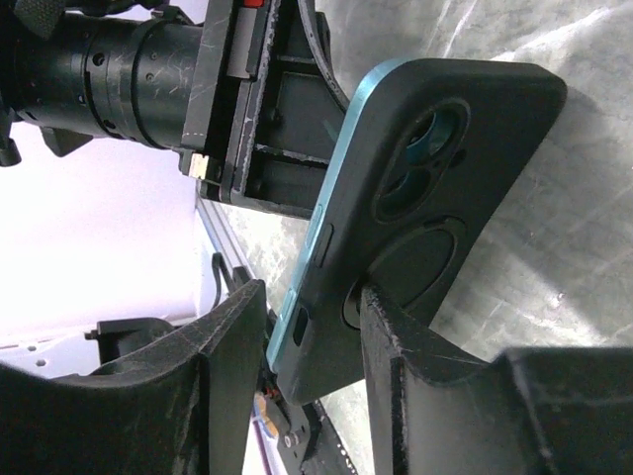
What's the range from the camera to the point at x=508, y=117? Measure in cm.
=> 12.2 centimeters.
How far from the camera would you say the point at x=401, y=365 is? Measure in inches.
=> 2.9 inches.
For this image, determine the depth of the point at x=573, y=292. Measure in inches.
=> 5.5 inches.
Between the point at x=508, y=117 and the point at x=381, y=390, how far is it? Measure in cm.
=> 8.7 centimeters.
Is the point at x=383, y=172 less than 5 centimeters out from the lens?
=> No.
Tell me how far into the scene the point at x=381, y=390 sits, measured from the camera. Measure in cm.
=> 8.3 centimeters.
